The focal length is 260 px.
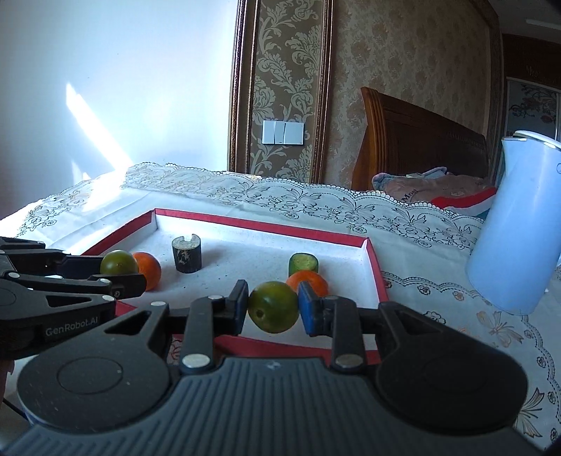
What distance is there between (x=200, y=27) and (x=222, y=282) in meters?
0.886

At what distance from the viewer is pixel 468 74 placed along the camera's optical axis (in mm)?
1429

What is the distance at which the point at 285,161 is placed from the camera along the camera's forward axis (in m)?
1.015

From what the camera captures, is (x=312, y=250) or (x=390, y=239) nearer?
(x=312, y=250)

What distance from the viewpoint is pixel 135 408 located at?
0.119 ft

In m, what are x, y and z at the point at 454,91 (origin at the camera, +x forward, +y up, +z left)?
(1.411, 0.976, -1.365)

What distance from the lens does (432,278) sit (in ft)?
0.971

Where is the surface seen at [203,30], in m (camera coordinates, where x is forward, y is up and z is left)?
(0.716, 0.672, 0.239)

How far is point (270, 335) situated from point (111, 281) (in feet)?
0.453

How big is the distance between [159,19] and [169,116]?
1.270 feet

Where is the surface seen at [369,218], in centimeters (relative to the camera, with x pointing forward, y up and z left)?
(47.6, 0.8, -18.6)

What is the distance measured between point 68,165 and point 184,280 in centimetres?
84.1

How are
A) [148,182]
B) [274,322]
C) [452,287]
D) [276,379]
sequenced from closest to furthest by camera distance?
[276,379], [274,322], [452,287], [148,182]

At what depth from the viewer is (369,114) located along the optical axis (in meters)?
1.081

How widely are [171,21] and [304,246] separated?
0.903 meters

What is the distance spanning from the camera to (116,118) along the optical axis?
2.469 feet

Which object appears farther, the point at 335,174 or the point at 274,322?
the point at 335,174

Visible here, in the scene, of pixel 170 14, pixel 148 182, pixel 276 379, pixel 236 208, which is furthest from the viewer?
pixel 170 14

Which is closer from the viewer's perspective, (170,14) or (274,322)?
(274,322)

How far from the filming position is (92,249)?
9.99 inches

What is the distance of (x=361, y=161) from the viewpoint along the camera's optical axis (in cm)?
117.1

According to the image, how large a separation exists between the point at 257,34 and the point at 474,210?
1.293 metres

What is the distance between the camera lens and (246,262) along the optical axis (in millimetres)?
315
